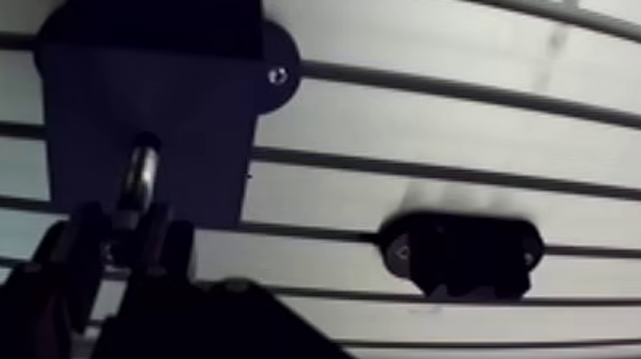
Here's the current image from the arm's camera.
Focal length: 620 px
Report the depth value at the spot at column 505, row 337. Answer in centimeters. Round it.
43cm.
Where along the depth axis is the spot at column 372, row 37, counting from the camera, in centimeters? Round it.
27cm.
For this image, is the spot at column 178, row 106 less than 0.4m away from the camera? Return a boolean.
True
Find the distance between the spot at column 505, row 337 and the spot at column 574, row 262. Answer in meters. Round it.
0.08m.
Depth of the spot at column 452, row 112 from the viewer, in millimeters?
300mm.
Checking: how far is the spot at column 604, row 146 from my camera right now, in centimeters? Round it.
32cm.
